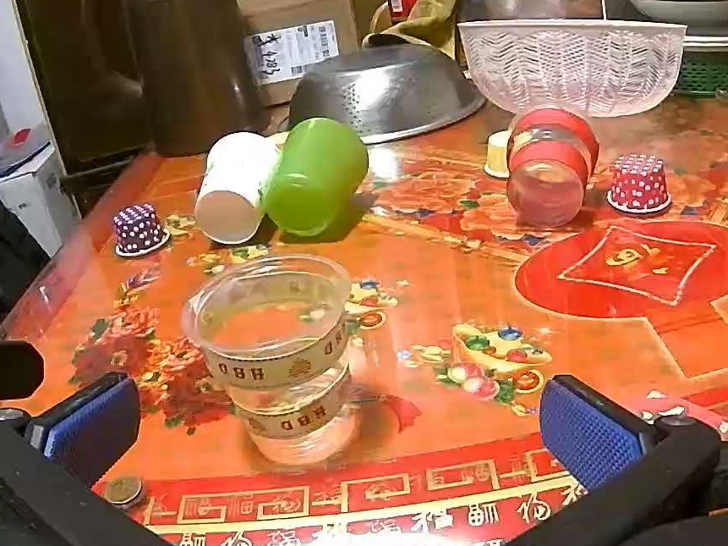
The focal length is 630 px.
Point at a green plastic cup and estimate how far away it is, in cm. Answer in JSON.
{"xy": [323, 166], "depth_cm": 47.6}
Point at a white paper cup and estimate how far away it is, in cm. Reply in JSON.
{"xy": [229, 208], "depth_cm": 48.3}
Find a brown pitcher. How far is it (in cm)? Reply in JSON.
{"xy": [187, 29], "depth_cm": 71.9}
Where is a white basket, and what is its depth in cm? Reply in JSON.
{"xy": [586, 67], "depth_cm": 50.8}
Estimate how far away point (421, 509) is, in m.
0.25
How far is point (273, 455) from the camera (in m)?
0.28
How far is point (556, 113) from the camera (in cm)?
43.6
